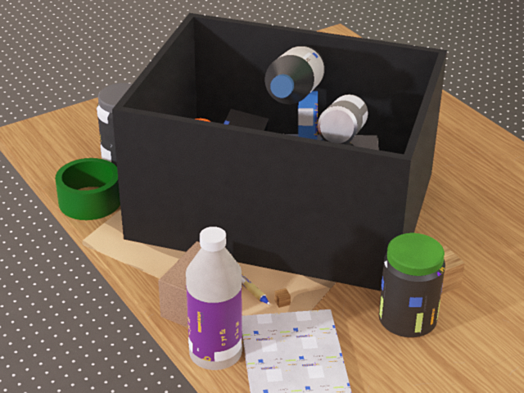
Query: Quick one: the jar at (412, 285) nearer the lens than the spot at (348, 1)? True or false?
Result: true
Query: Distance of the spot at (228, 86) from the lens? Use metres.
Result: 1.66 m
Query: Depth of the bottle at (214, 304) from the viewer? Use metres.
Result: 1.24 m
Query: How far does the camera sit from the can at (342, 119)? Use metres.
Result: 1.38 m
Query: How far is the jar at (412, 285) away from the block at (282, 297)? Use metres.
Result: 0.19 m
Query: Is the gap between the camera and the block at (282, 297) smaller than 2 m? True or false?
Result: true
